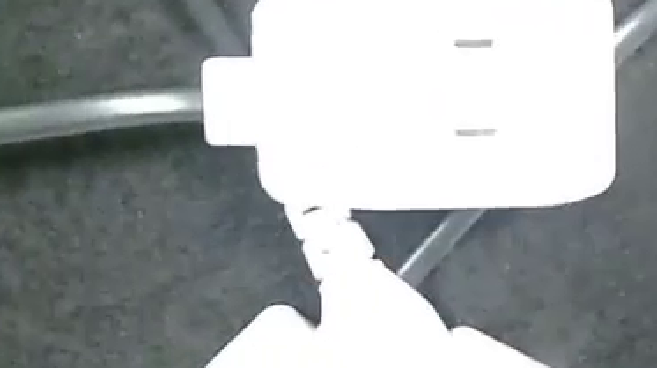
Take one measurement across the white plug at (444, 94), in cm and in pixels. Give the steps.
True size ≈ 5.7 cm
Opposite edges: (203, 94), (613, 94)
Size in the image = 613 - 203 = 410 px
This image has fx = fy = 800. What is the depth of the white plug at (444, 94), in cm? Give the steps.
Depth = focal length * true size / size in the image = 800 * 5.7 / 410 = 11.1 cm
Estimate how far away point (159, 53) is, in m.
0.122
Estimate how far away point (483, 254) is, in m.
0.145
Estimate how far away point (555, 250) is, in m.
0.147
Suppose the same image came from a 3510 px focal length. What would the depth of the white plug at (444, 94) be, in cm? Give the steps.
Depth = focal length * true size / size in the image = 3510 * 5.7 / 410 = 48.8 cm
